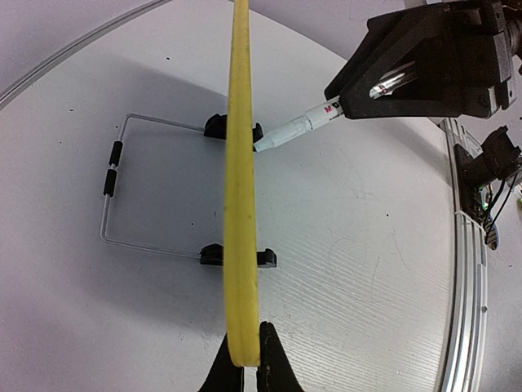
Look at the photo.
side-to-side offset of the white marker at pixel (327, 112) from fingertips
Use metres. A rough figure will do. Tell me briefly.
About 0.04 m right.

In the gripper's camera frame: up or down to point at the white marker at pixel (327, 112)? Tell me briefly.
Up, in the camera frame.

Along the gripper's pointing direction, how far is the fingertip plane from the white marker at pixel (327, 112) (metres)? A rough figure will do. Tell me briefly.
Roughly 0.07 m ahead of the tips.

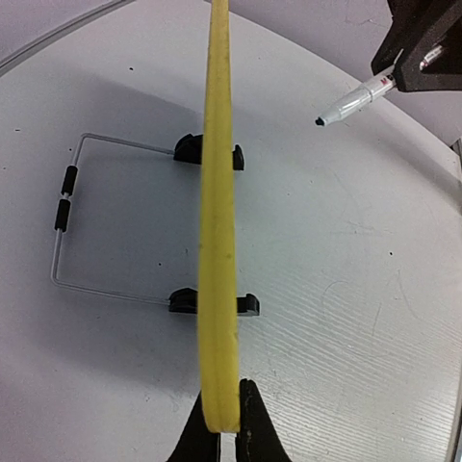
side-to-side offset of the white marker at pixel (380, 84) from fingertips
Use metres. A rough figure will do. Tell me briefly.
About 0.07 m right.

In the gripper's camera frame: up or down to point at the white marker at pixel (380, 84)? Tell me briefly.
Up, in the camera frame.

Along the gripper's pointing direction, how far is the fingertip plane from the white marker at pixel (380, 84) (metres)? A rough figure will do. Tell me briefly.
Roughly 0.09 m ahead of the tips.

